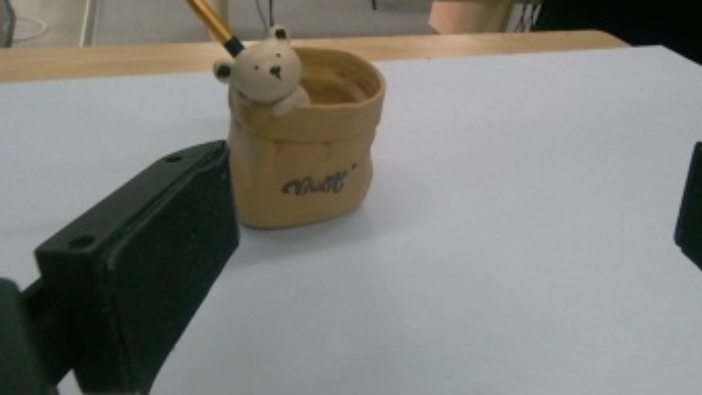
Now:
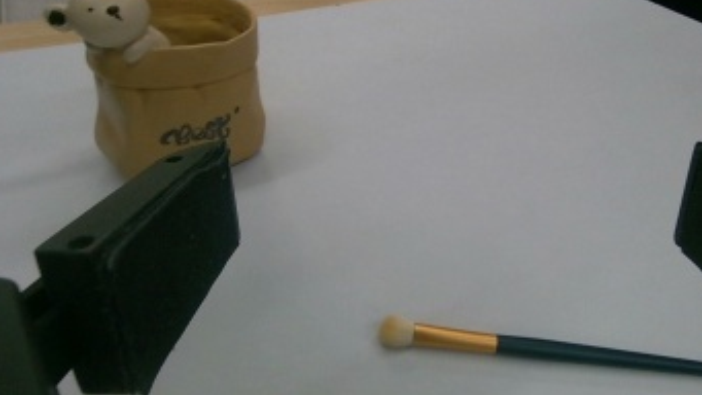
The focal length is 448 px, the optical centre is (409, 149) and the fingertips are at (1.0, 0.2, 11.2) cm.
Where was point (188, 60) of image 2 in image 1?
[325, 119]
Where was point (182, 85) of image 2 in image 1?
[314, 140]
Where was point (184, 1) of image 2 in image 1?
[313, 54]
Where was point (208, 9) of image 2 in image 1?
[335, 64]
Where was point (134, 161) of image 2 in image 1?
[254, 205]
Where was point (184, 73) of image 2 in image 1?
[318, 129]
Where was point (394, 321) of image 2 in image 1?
out of view
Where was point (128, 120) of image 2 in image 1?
[258, 167]
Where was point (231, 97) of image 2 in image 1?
[352, 155]
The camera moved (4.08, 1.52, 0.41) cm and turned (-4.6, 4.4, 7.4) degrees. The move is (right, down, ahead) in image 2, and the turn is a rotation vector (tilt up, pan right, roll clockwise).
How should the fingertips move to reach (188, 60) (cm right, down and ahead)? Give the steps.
Match in image 1: (325, 119)
Lens distortion: small
With the camera's turn undone = (325, 119) rotated by (4.6, -4.4, -7.4) degrees = (282, 95)
Parallax in x = 282 − 188 = 94 px
Pixels from centre = 282 − 409 = -127 px
Depth = (focal length × move right − pixels from centre × move ahead) ÷ parallax = (448 × 4.08 − (-127) × 0.41) ÷ 94 = (1827.84 − (-52.07)) ÷ 94 = 1879.91 ÷ 94 = 20.0 cm
Right of the camera = (x − centre x) × depth ÷ focal length = (188 − 409) × 20.0 ÷ 448 = -9.9 cm
Down from the camera = (y − centre y) × depth ÷ focal length = (60 − 149) × 20.0 ÷ 448 = -4.0 cm
Offset = (right, down, depth) − fingertips = (-9.9, -4.0, 20.0) − (1.0, 0.2, 11.2) = (-10.9, -4.2, 8.8) cm
Would closing now pinch that exact spot? no
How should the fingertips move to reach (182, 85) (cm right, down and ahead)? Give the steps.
Match in image 1: (314, 140)
Lens distortion: small
With the camera's turn undone = (314, 140) rotated by (4.6, -4.4, -7.4) degrees = (274, 118)
Parallax in x = 274 − 182 = 92 px
Pixels from centre = 274 − 409 = -135 px
Depth = (focal length × move right − pixels from centre × move ahead) ÷ parallax = (448 × 4.08 − (-135) × 0.41) ÷ 92 = (1827.84 − (-55.35)) ÷ 92 = 1883.19 ÷ 92 = 20.5 cm
Right of the camera = (x − centre x) × depth ÷ focal length = (182 − 409) × 20.5 ÷ 448 = -10.4 cm
Down from the camera = (y − centre y) × depth ÷ focal length = (85 − 149) × 20.5 ÷ 448 = -2.9 cm
Offset = (right, down, depth) − fingertips = (-10.4, -2.9, 20.5) − (1.0, 0.2, 11.2) = (-11.4, -3.1, 9.3) cm
Would closing now pinch that exact spot? no
